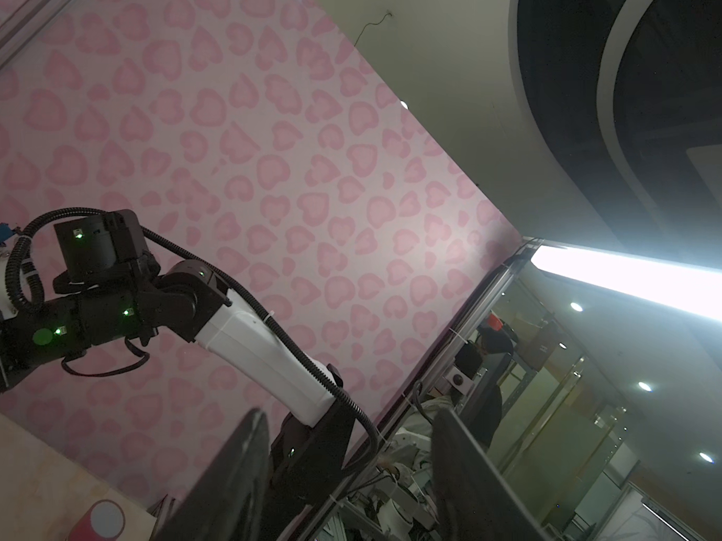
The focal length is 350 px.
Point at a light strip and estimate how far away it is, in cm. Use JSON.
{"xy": [658, 284], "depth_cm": 53.0}
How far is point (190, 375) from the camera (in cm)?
73.9
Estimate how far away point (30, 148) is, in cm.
64.4
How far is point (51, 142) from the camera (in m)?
0.65
